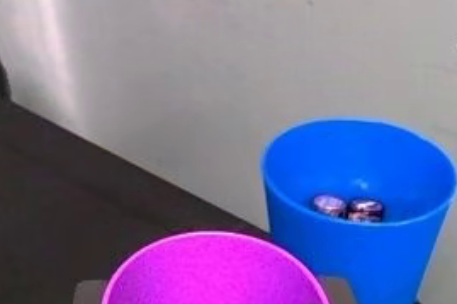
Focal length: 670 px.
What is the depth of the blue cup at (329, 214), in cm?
20.6
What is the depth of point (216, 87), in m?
0.85
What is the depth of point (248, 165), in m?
0.86
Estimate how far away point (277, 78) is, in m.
0.77
